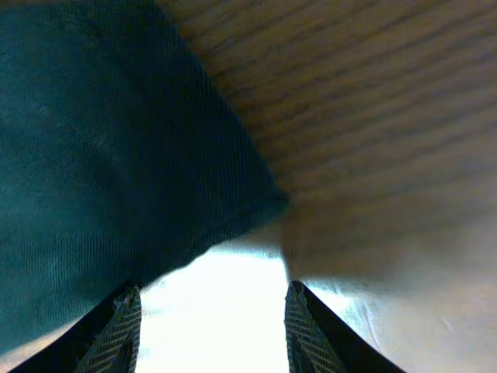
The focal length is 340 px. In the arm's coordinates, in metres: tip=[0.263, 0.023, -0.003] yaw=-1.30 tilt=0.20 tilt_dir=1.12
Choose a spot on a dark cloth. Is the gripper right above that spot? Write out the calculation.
Dark cloth: pixel (77, 170)
Spot straight below the gripper: (218, 283)
Error right in the picture ≈ -0.045 m
Error up in the picture ≈ 0.034 m
Picture right, in the arm's axes = (cos(yaw), sin(yaw)) = (cos(-1.30), sin(-1.30)) = (0.267, -0.964)
Picture up, in the arm's axes = (-sin(yaw), cos(yaw)) = (0.964, 0.267)
Move = error right * picture right + error up * picture up = -0.045 * (0.267, -0.964) + 0.034 * (0.964, 0.267) = (0.021, 0.052) m
Goal = tip + move = (0.263, 0.023) + (0.021, 0.052) = (0.284, 0.075) m
Length of the move = sqrt(0.021^2 + 0.052^2) = 0.056 m
Lined up (within 0.02 m)? 0.056 >= 0.02, so no
